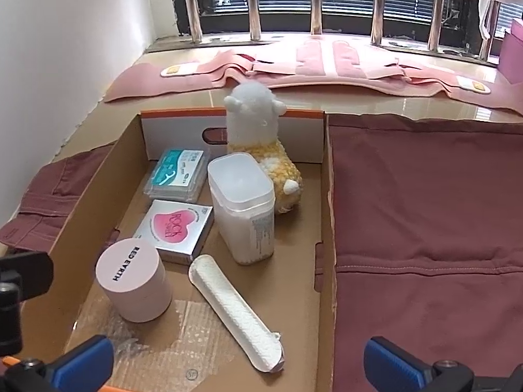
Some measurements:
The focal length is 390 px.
What's the pink cylinder jar at [132, 276]'s width?
[A] 10.4 cm [B] 5.1 cm
Answer: [B] 5.1 cm
distance from camera to the cardboard box at [181, 367]?
[A] 6.5 cm [B] 13.9 cm [C] 3.0 cm [D] 29.9 cm
Answer: [D] 29.9 cm
Tell me the distance from the camera to the pink cylinder jar at [132, 276].
[A] 114.0 cm [B] 58.2 cm [C] 29.8 cm
Answer: [C] 29.8 cm
Give me the direct distance from the cardboard box at [181, 367] to the pink cylinder jar at [132, 276].
[A] 8.3 cm [B] 3.9 cm
Answer: [A] 8.3 cm
